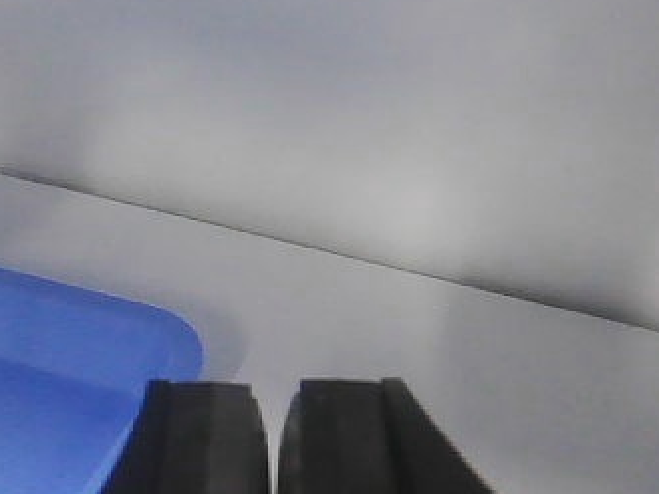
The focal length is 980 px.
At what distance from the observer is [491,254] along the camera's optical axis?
51.3 cm

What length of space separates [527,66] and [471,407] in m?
0.161

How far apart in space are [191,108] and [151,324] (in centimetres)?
16.5

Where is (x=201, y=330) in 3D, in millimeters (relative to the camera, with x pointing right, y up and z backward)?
(-59, -39, -453)

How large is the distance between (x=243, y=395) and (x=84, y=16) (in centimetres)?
44.9

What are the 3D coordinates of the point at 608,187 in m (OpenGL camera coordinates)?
(0.134, 0.029, -0.481)

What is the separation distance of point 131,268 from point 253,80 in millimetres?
116

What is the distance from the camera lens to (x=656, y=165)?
47.0 cm

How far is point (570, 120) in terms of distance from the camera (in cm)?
47.0

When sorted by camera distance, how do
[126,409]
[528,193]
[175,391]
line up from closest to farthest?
[175,391] → [126,409] → [528,193]

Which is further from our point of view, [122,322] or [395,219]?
[395,219]

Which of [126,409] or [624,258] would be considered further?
[624,258]

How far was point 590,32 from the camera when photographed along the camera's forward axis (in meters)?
0.450

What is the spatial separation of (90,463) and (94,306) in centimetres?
6.7

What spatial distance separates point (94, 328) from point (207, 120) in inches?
6.36

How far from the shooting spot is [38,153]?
1.862 ft

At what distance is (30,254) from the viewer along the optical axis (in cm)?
49.2

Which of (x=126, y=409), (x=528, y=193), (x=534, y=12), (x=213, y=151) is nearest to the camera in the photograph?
(x=126, y=409)

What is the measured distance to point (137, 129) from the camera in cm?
54.1

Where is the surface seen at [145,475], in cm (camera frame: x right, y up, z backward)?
(-1.8, -2.2, -9.6)

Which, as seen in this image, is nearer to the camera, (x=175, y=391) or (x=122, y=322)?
(x=175, y=391)

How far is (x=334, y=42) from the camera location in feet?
1.590

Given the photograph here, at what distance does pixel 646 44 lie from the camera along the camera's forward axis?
0.445 m
